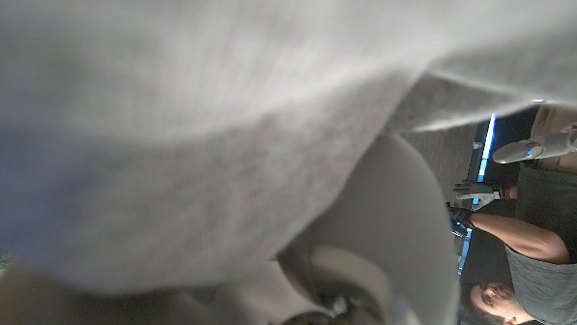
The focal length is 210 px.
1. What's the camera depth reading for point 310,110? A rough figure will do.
0.06 meters
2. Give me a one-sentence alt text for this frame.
A blurry sideways view with grey cloth close to the camera and a person in a t-shirt and gloves off to the right.
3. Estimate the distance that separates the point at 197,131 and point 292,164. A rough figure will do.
0.03 meters
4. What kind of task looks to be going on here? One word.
Teleoperation
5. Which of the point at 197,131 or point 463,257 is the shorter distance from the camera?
the point at 197,131
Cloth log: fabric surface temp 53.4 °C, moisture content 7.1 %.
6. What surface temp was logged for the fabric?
53.4 °C
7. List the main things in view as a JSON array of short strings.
["grey fabric", "smooth pale robot part", "person in a grey t-shirt", "glove", "blue-white light strip"]
